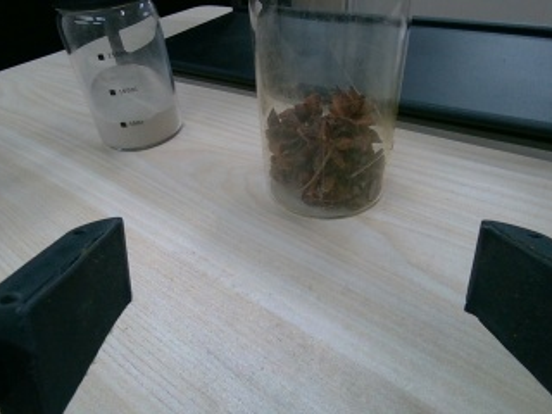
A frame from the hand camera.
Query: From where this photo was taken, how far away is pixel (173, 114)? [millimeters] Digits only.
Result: 256
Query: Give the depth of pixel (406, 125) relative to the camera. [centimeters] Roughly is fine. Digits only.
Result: 26
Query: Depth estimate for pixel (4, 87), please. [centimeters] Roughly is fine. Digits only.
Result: 36
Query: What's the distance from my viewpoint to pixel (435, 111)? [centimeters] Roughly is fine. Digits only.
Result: 24
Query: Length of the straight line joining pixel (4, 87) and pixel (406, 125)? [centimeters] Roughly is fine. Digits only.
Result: 38
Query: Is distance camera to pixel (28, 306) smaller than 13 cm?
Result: Yes.
